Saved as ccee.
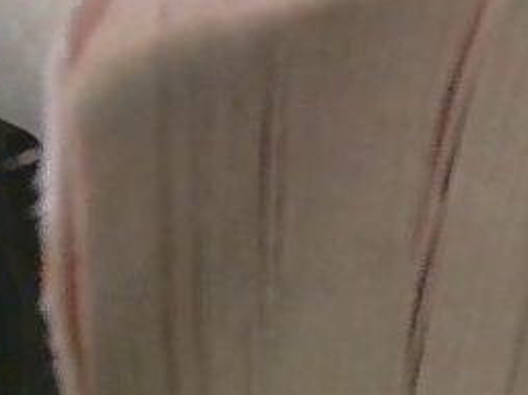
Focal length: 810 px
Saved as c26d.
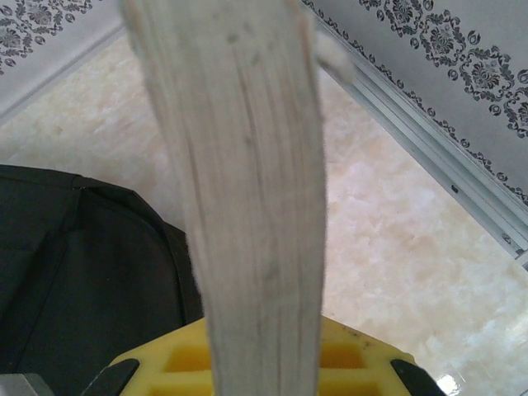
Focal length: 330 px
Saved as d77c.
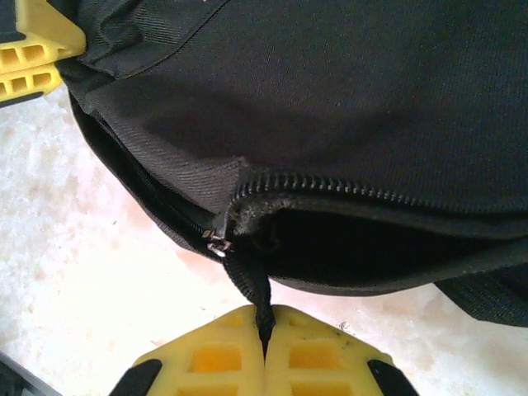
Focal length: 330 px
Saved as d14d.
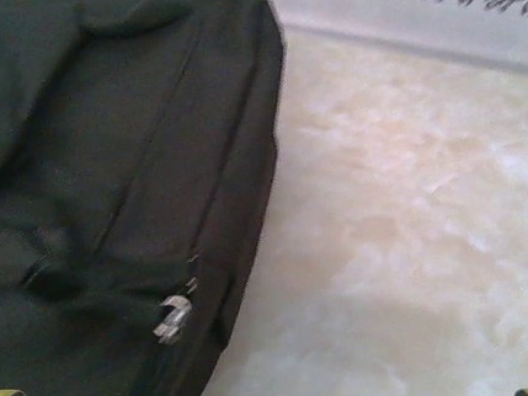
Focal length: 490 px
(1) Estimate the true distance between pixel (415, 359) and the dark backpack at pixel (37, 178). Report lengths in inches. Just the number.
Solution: 8.7
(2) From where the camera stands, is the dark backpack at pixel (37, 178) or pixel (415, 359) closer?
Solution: dark backpack at pixel (37, 178)
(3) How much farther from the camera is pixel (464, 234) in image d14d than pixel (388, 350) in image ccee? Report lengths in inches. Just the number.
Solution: 11.1
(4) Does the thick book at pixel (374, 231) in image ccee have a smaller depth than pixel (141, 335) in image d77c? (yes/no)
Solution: yes
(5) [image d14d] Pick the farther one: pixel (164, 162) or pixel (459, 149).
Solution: pixel (459, 149)
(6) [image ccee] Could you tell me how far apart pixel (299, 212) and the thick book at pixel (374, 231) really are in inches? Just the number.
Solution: 0.2
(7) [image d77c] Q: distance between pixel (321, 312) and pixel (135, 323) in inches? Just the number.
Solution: 6.9
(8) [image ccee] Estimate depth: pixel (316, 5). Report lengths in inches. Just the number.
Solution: 1.9
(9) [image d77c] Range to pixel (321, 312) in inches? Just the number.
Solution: 8.5
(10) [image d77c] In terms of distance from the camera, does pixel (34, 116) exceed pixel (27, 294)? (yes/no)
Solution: yes
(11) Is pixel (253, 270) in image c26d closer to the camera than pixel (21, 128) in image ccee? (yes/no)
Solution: yes
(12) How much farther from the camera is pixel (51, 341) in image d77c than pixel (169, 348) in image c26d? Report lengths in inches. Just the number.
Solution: 10.6
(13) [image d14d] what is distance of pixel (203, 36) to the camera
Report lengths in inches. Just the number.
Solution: 10.8
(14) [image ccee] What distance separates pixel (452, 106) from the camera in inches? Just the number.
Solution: 2.0
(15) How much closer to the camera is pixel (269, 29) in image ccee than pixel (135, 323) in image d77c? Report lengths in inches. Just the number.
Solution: 9.5
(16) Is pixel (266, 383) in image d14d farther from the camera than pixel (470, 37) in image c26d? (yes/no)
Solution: no
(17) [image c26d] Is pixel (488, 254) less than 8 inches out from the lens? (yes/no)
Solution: no
